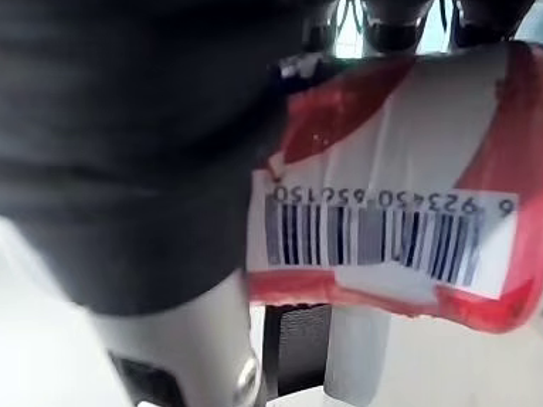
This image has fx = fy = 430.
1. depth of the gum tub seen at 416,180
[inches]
~3.4in
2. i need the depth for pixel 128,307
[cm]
~7.3cm
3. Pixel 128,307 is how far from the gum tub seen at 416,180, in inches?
~2.3in
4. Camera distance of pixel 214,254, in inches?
~2.8in
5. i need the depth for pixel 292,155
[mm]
~93mm
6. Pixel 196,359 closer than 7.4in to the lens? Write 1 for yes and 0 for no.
1
